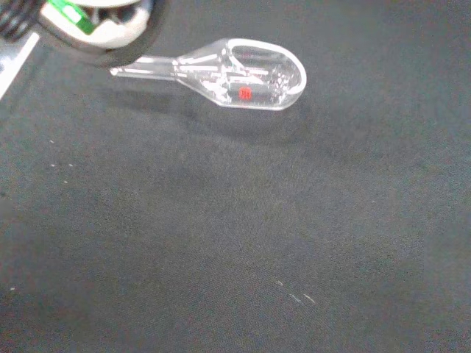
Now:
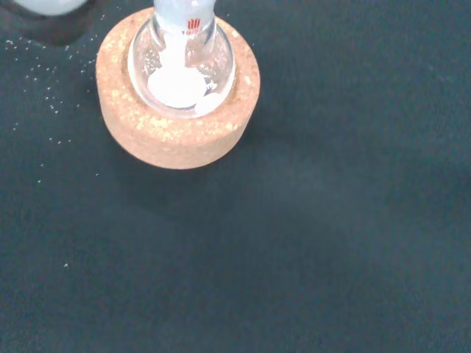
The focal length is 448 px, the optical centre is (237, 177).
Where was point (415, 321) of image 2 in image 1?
out of view
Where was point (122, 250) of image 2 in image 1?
out of view
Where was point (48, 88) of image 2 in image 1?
out of view
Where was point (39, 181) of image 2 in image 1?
out of view
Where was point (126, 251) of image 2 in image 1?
out of view
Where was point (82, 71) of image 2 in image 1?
out of view
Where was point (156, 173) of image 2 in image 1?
out of view
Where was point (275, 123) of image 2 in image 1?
out of view
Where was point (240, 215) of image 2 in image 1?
out of view
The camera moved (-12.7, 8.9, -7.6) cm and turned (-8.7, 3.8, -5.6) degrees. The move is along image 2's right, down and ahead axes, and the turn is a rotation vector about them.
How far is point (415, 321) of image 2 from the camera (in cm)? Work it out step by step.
Match in image 1: out of view, so can't triangulate
Depth ≈ 22.7 cm
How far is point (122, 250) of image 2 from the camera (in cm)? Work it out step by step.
Match in image 1: out of view, so can't triangulate
Depth ≈ 21.0 cm
